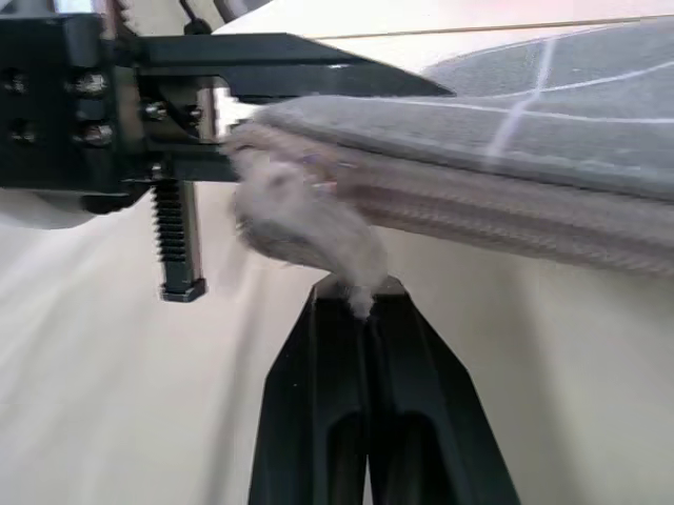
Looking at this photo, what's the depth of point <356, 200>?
0.072 meters.
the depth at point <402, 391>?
0.061 meters.
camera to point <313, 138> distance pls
0.070 meters.
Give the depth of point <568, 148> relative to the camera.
0.065 meters.
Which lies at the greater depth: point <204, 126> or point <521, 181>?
Point <204, 126>.
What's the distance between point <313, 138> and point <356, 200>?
0.013 meters.
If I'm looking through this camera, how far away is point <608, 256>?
0.064 meters.
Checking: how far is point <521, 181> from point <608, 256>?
0.017 meters.
